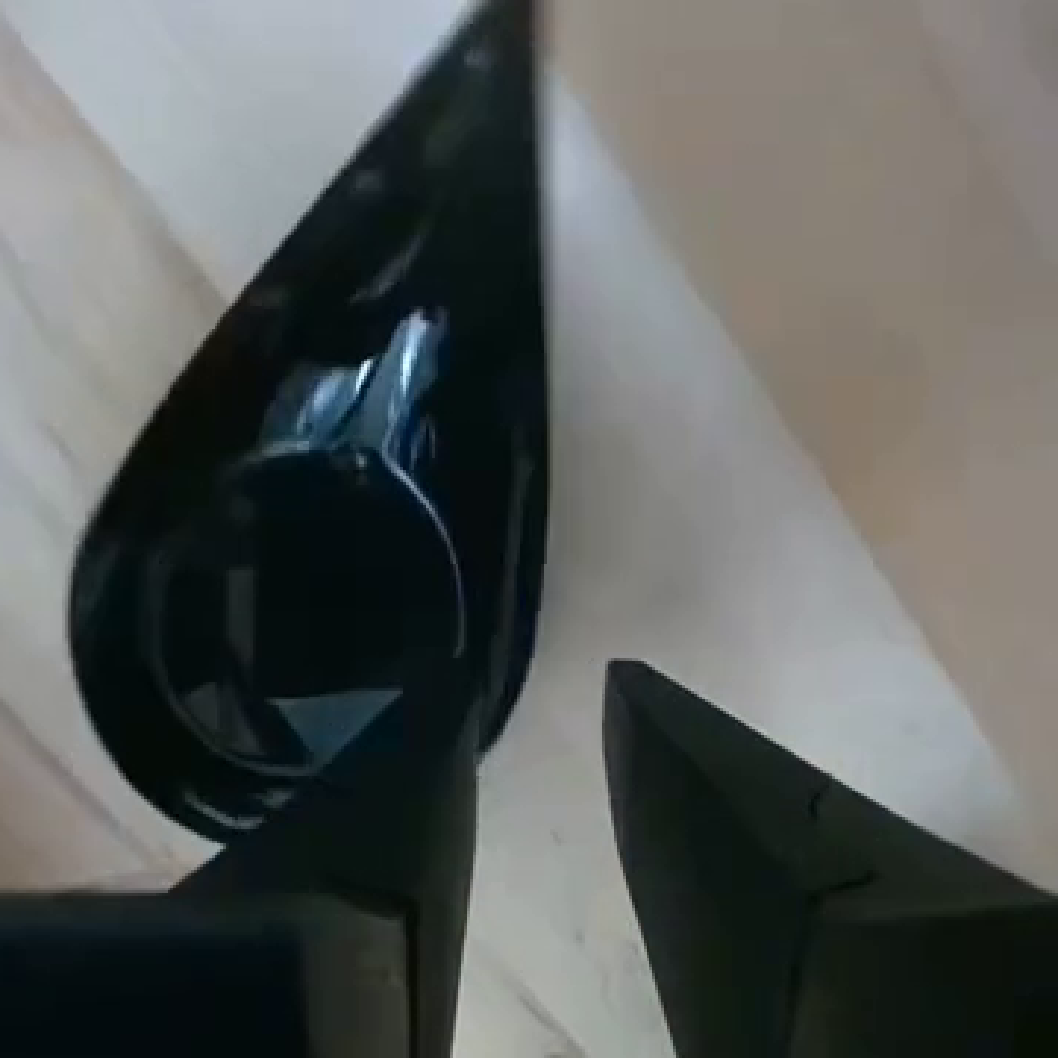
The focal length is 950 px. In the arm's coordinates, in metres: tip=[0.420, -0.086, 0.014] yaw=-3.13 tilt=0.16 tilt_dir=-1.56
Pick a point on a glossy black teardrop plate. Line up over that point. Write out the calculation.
Glossy black teardrop plate: at (318, 589)
Going straight down, the gripper lands at: (534, 665)
Error right in the picture ≈ -0.026 m
Error up in the picture ≈ 0.011 m
Picture right, in the arm's axes = (cos(yaw), sin(yaw)) = (cos(-3.13), sin(-3.13)) = (-1.000, -0.012)
Picture up, in the arm's axes = (-sin(yaw), cos(yaw)) = (0.012, -1.000)
Move = error right × picture right + error up × picture up = -0.026 × (-1.000, -0.012) + 0.011 × (0.012, -1.000) = (0.026, -0.011) m
New position = tip + move = (0.420, -0.086) + (0.026, -0.011) = (0.446, -0.097) m
Distance to move = √(0.026² + (-0.011)²) = 0.028 m
Already lined up (within 0.02 m)? 0.028 ≥ 0.02, so no
